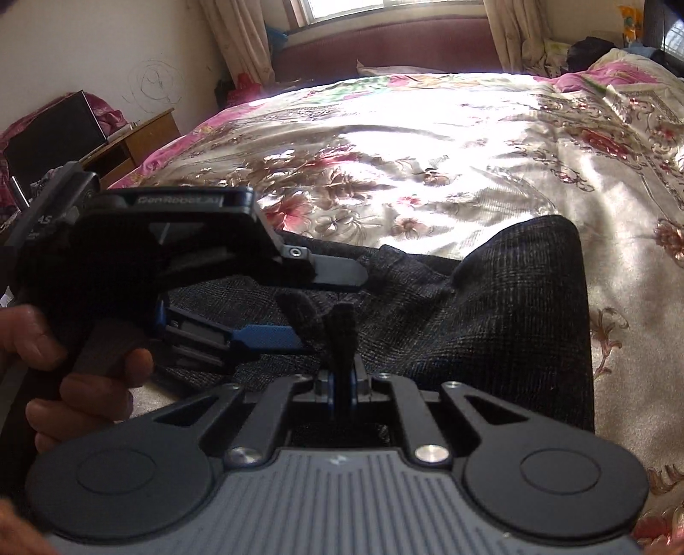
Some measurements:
What depth does the camera see the spot at pixel (404, 67) at in cm? 158 centimeters
What depth does the camera see the wooden nightstand @ (141, 141) at in cm? 128 centimeters
What depth does the camera see the bedspread @ (427, 150) at in cm? 42 centimeters
What depth does the camera see the spot at pixel (399, 302) at in cm? 18 centimeters
